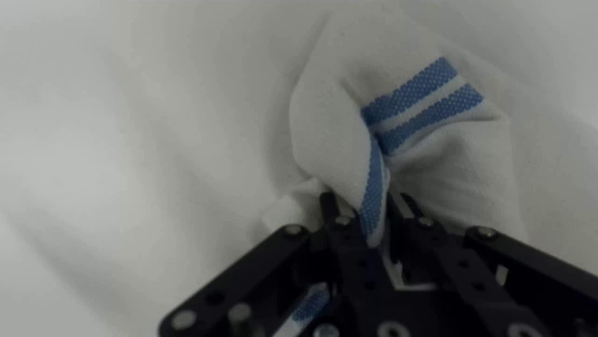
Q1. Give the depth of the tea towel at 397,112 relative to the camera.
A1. 15.2 centimetres.

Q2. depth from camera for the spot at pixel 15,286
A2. 18.1 centimetres.

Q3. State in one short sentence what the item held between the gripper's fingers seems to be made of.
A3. It seems to be made of woven fabric.

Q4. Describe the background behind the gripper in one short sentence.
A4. The background is a plain, pale whitish-grey area with soft shadows.

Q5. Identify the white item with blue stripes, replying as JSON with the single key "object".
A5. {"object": "cloth towel"}

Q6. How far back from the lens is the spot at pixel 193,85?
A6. 16.2 centimetres.

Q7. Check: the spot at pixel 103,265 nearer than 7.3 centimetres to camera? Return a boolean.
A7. False

